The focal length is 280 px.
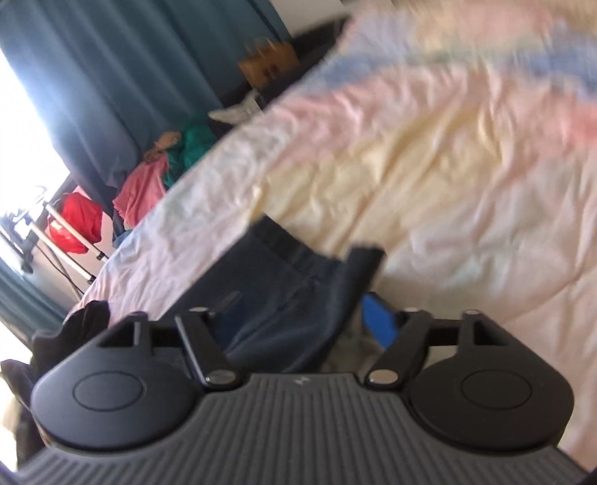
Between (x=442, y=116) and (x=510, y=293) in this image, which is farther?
(x=442, y=116)

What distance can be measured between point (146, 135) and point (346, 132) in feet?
4.481

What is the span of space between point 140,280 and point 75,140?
4.272 feet

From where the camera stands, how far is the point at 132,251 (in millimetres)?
513

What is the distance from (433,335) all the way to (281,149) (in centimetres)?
45.2

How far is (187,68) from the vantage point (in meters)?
1.283

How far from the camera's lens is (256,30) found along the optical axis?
1412 millimetres

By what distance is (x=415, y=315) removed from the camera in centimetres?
8.6

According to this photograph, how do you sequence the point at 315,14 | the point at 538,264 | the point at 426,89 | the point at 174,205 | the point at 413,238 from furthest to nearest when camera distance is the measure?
1. the point at 315,14
2. the point at 174,205
3. the point at 426,89
4. the point at 413,238
5. the point at 538,264

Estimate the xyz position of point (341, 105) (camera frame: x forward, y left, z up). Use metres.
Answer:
(0.497, -0.073, 0.250)

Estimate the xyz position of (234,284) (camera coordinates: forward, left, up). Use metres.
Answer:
(0.295, 0.076, -0.055)

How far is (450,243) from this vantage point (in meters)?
0.216

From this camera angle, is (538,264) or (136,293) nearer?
(538,264)

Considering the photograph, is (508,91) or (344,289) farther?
(508,91)

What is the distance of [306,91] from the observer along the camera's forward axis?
2.107ft

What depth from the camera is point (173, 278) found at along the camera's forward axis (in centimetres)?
38.4

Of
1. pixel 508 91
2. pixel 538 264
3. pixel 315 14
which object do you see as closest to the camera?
pixel 538 264

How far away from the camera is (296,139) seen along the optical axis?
0.482 meters

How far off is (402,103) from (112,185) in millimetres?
1466

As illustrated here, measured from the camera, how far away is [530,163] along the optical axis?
209 mm

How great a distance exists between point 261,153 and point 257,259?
0.901 ft

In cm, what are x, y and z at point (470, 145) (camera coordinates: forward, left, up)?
(27.0, -19.3, 10.3)

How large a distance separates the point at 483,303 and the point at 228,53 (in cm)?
177.0
